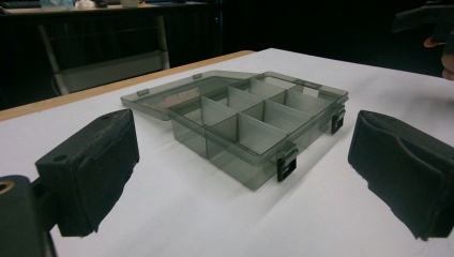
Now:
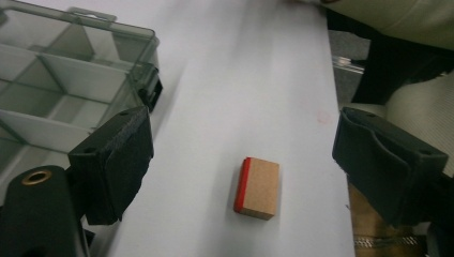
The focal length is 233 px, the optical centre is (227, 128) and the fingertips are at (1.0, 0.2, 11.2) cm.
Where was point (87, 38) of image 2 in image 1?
[302, 92]
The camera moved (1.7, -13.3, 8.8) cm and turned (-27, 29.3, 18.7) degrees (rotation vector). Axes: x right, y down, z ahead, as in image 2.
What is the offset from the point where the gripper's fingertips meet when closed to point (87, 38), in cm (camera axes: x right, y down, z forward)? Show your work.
Same point in image 1: (302, 92)
Lens distortion: small
Without the rotation = (302, 92) rotated by (27, -29.3, -18.7) degrees = (142, -46)
Disparity in y = -46 - 38 = -84 px
Pixels from centre = -46 - 128 = -174 px
Depth = (focal length * move down - pixels from centre * move ahead) / disparity = (233 * (-13.3) - (-174) * 8.8) / (-84) = (-3098.9 - (-1531.2)) / (-84) = -1567.7 / (-84) = 18.7 cm
Right of the camera: about -11.3 cm
Down from the camera: about -7.4 cm
From the fingertips = (right, down, depth) - fingertips = (-11.3, -7.4, 18.7) - (1.0, 0.2, 11.2) = (-12.3, -7.6, 7.5) cm
Between the fingers? no
